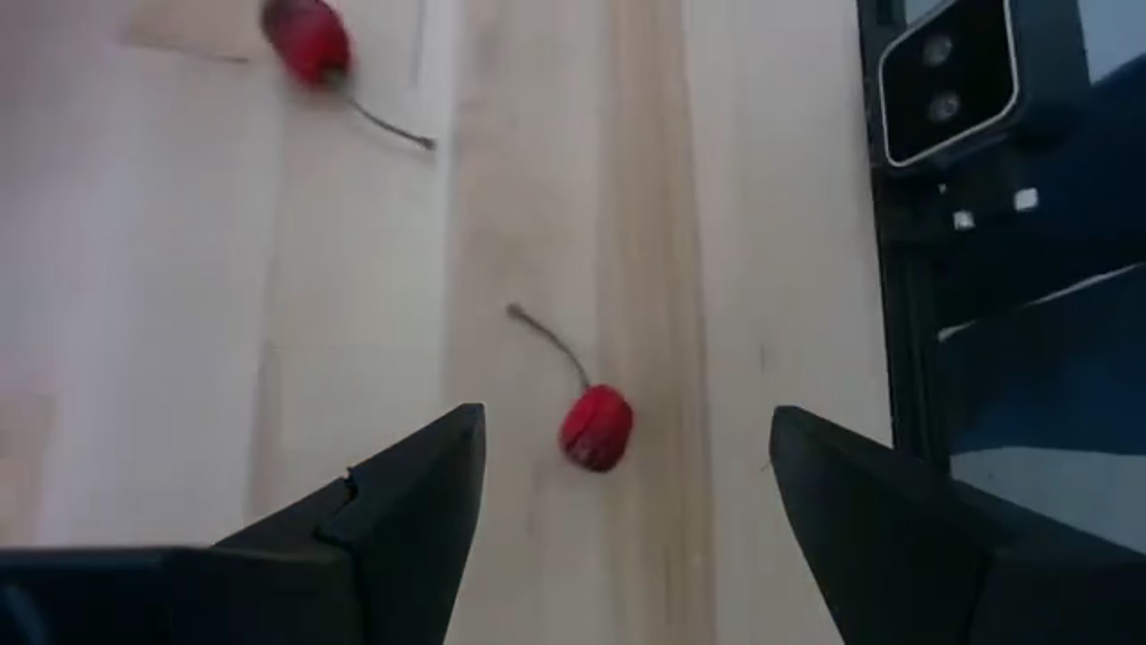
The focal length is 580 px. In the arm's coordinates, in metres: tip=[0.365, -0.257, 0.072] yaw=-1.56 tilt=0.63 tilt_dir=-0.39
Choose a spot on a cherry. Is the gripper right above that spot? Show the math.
Cherry: pixel (595, 427)
Going straight down, the gripper lands at: (573, 438)
Gap right in the picture ≈ 0.005 m
Gap up in the picture ≈ 0.003 m
Picture right, in the arm's axes = (cos(yaw), sin(yaw)) = (cos(-1.56), sin(-1.56)) = (0.011, -1.000)
Picture up, in the arm's axes = (-sin(yaw), cos(yaw)) = (1.000, 0.011)
Move = gap right × picture right + gap up × picture up = 0.005 × (0.011, -1.000) + 0.003 × (1.000, 0.011) = (0.003, -0.005) m
New position = tip + move = (0.365, -0.257) + (0.003, -0.005) = (0.368, -0.262) m
Length of the move = √(0.003² + (-0.005)²) = 0.006 m
Lined up (within 0.02 m)? 0.006 < 0.02, so yes
